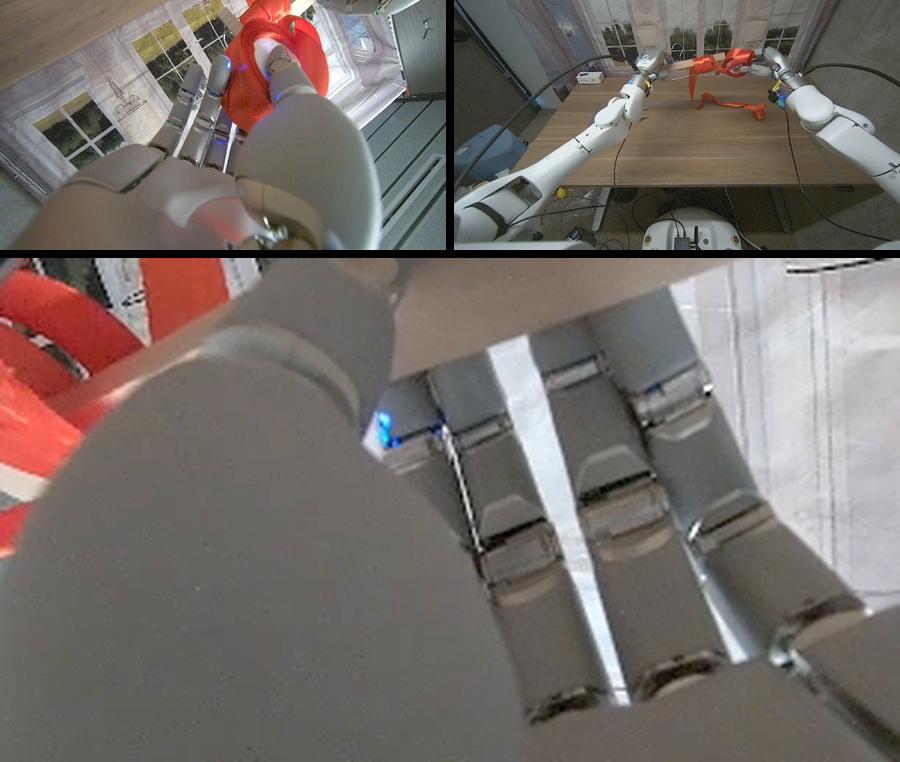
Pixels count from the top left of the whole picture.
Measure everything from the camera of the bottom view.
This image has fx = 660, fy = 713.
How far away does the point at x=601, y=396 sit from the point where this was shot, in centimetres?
roughly 13.1 cm
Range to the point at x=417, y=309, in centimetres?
roughly 12.8 cm
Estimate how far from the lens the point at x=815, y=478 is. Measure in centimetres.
roughly 45.0 cm
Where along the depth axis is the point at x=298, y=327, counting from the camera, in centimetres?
roughly 7.8 cm
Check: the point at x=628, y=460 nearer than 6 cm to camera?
no
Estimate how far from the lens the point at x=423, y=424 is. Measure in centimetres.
roughly 14.3 cm
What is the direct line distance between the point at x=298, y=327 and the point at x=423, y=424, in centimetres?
roughly 6.5 cm
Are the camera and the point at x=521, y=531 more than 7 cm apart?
yes
